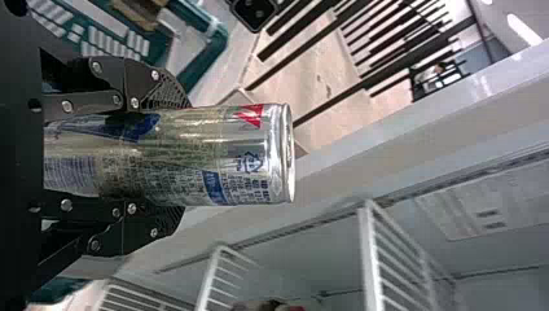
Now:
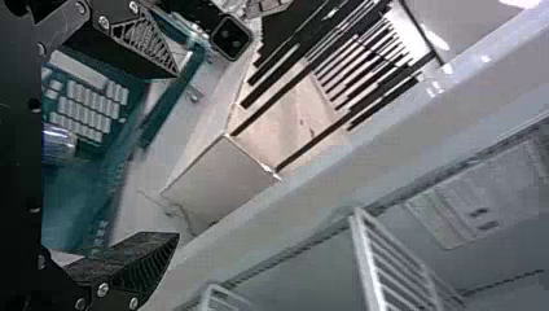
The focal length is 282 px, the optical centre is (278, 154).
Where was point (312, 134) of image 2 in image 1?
[329, 92]
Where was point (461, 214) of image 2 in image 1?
[470, 213]
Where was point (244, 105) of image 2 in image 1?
[261, 57]
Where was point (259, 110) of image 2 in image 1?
[277, 66]
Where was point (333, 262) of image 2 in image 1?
[337, 239]
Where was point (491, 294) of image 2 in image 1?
[482, 280]
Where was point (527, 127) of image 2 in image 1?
out of view
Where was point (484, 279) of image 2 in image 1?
[479, 267]
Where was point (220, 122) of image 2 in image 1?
[235, 74]
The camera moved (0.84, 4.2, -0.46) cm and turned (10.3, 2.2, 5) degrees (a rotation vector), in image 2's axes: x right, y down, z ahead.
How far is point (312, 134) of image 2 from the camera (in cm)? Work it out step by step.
Match in image 1: (329, 92)
Lens distortion: small
Corrected for the turn = (329, 92) rotated by (-10.3, -2.2, -5) degrees = (314, 140)
Shift in y = 140 - 134 = 6 px, too small to triangulate
Estimated depth ~ 209.3 cm
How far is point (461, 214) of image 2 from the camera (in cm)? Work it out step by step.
Match in image 1: (470, 213)
Lens distortion: small
Corrected for the turn = (470, 213) rotated by (-10.3, -2.2, -5) degrees = (470, 249)
Shift in y = 249 - 214 = 35 px
Pixels from centre = 249 - 154 = 95 px
Depth = (focal length * move down - pixels from centre * move ahead) / shift = (282 * 4.2 - 95 * (-0.46)) / 35 = (1184.4 - (-43.7)) / 35 = 1228.1 / 35 = 35.1 cm
